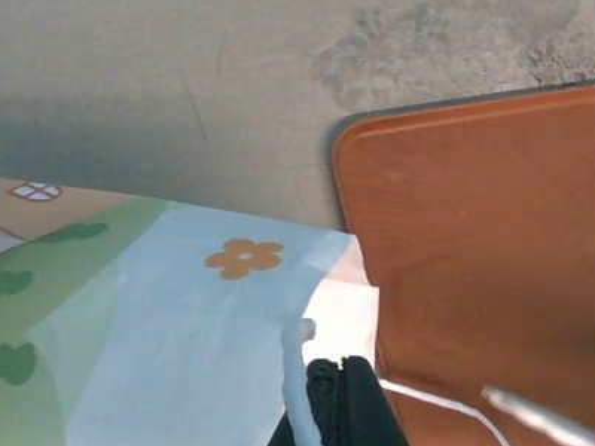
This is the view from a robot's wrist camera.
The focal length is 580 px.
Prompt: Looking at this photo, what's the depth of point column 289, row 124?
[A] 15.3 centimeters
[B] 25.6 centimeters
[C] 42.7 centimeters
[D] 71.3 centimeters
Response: [C]

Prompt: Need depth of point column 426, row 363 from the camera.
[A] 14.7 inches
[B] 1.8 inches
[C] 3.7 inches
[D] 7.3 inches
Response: [A]

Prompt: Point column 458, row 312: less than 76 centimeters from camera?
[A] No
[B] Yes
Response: [B]

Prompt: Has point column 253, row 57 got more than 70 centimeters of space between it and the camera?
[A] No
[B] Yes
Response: [A]

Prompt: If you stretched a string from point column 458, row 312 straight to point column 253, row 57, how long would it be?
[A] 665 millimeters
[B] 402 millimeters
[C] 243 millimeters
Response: [C]

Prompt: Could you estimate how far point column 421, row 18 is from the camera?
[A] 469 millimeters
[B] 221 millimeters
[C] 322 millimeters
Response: [A]

